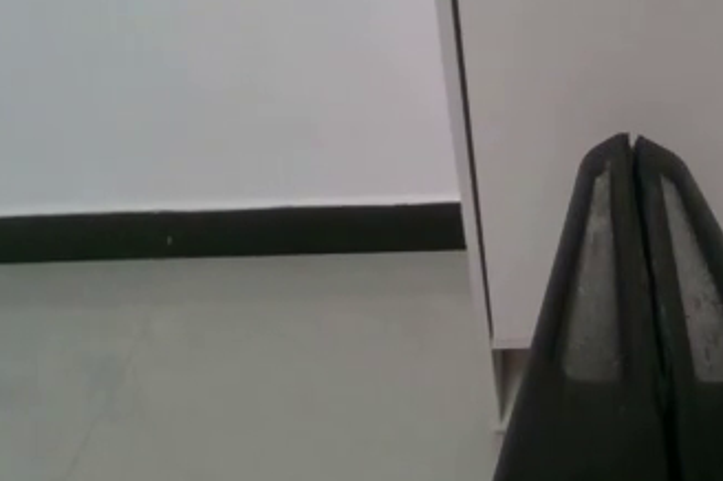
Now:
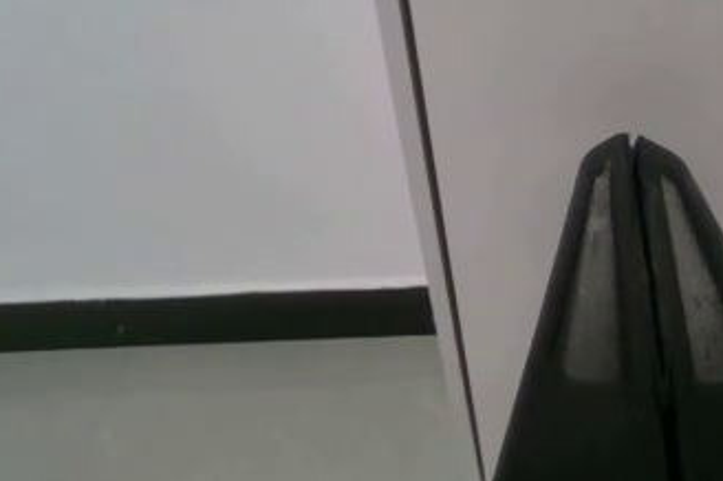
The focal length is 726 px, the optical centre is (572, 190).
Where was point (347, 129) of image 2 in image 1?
[378, 54]
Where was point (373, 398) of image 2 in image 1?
[395, 298]
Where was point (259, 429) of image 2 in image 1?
[296, 322]
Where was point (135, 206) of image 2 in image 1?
[191, 124]
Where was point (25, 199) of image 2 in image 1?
[96, 117]
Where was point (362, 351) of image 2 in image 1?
[384, 262]
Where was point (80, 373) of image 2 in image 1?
[136, 279]
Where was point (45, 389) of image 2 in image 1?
[106, 291]
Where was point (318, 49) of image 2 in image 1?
out of view
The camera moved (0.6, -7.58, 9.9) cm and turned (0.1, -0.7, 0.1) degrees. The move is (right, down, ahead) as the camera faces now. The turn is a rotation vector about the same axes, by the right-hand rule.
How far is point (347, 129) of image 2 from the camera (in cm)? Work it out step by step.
Match in image 1: (378, 54)
Lens distortion: small
Without the rotation = (378, 54) rotated by (-0.1, 0.7, -0.1) degrees = (387, 56)
Disparity in y = 56 - 129 = -73 px
Pixels from centre = 56 - 190 = -134 px
Depth = (focal length × move down - pixels from centre × move ahead) / disparity = (726 × (-7.58) - (-134) × 9.9) / (-73) = (-5503.08 - (-1326.6)) / (-73) = -4176.48 / (-73) = 57.2 cm
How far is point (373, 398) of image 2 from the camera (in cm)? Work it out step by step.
Match in image 1: (395, 298)
Lens distortion: small
Without the rotation = (395, 298) rotated by (-0.1, 0.7, -0.1) degrees = (405, 299)
Disparity in y = 299 - 398 = -99 px
Pixels from centre = 299 - 190 = 109 px
Depth = (focal length × move down - pixels from centre × move ahead) / disparity = (726 × (-7.58) - 109 × 9.9) / (-99) = (-5503.08 - 1079.1) / (-99) = -6582.18 / (-99) = 66.5 cm
